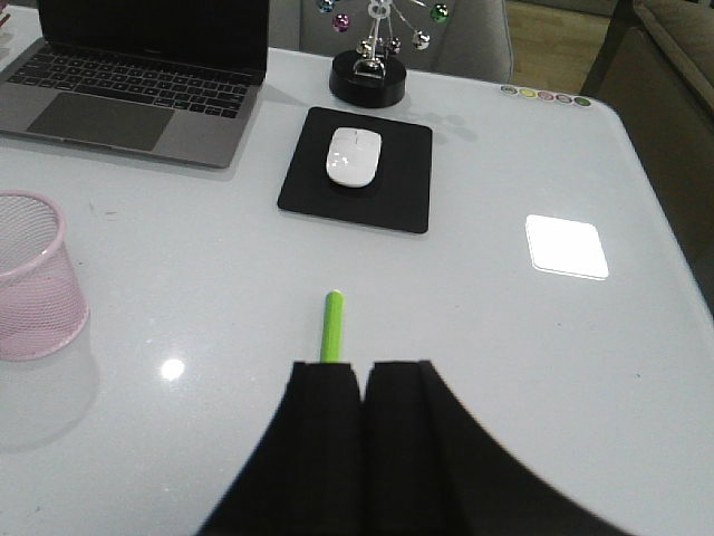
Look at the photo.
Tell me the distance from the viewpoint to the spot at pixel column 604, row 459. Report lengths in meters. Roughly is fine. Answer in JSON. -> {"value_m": 0.43}
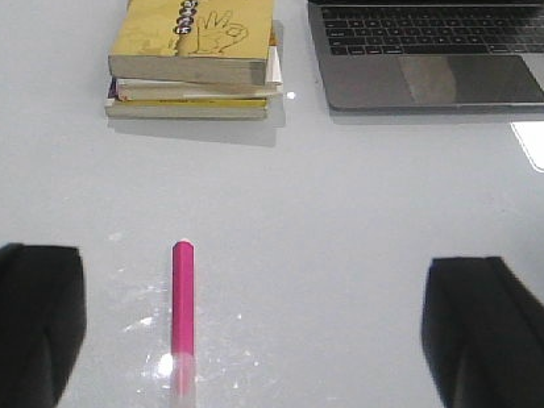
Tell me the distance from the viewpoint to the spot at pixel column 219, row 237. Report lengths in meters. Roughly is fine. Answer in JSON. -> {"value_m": 0.52}
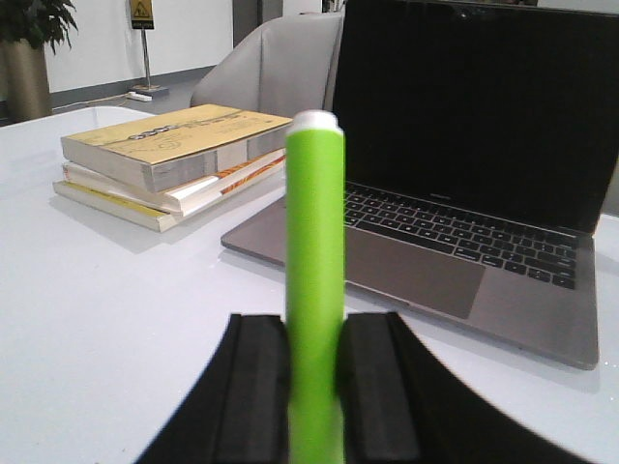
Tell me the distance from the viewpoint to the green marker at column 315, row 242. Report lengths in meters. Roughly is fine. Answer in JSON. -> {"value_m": 0.11}
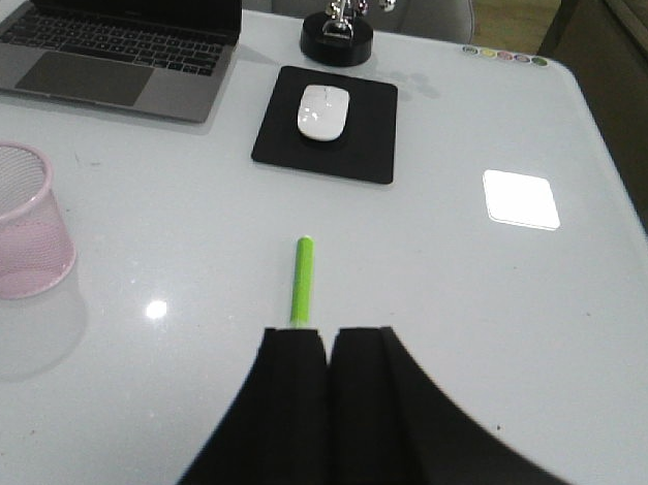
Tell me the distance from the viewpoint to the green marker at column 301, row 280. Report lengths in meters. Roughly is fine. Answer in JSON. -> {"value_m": 0.46}
